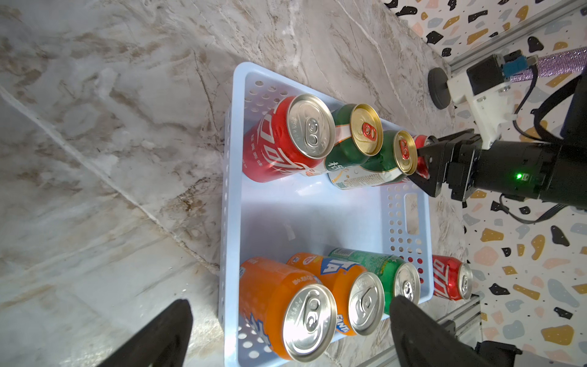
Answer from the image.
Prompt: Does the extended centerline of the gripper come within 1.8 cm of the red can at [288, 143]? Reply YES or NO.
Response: NO

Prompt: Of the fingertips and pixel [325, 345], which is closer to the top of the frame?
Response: the fingertips

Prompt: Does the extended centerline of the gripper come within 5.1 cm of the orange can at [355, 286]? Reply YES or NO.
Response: NO

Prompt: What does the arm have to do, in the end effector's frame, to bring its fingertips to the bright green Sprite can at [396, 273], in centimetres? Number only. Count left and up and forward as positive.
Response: -11.8, -9.1, 10.3

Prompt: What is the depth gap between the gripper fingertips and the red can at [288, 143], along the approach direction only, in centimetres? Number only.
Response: 10.6

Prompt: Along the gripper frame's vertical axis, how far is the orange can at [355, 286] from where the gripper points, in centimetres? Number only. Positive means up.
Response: -7.3

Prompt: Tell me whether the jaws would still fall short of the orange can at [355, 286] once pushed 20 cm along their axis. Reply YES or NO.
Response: NO

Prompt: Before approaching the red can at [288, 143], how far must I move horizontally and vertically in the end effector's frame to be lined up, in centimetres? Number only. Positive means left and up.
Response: 0.1, 4.4

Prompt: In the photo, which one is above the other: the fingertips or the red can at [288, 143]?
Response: the red can at [288, 143]

